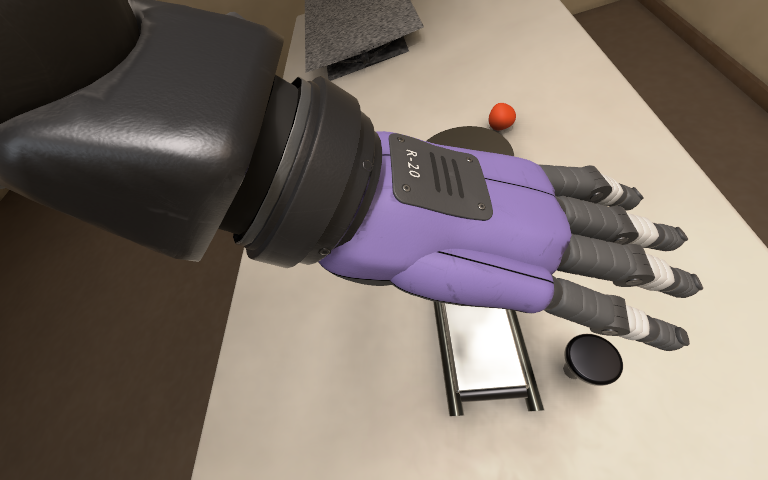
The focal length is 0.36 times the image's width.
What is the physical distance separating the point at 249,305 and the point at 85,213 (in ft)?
1.703

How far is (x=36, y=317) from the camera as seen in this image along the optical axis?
6.347 ft

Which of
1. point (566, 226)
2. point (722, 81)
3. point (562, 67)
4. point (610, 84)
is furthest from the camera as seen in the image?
point (722, 81)

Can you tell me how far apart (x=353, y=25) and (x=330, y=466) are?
1.063 m

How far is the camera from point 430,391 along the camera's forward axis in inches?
15.60

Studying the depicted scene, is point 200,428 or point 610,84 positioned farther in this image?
point 200,428

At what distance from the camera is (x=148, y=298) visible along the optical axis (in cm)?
174.8

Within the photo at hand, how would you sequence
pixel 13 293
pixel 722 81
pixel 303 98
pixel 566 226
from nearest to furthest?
pixel 303 98 → pixel 566 226 → pixel 722 81 → pixel 13 293

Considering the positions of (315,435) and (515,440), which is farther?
(315,435)

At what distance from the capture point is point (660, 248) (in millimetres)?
165

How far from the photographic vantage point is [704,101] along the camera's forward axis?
55.51 inches

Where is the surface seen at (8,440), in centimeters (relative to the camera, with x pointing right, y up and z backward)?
(-188.7, -100.8, -151.4)

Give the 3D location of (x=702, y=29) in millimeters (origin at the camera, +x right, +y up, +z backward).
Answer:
(1626, 1074, -1537)

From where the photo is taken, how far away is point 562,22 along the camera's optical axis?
2.327 feet

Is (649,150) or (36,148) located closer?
(36,148)

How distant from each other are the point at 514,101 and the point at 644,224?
0.560 meters

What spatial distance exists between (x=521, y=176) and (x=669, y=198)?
0.471m

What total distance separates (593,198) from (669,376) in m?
0.326

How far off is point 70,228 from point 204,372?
201.5cm

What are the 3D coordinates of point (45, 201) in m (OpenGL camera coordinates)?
(-0.076, 0.009, -0.067)

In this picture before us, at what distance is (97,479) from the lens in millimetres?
1288

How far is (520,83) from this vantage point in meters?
0.644

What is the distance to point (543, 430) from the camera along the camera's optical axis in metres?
0.345
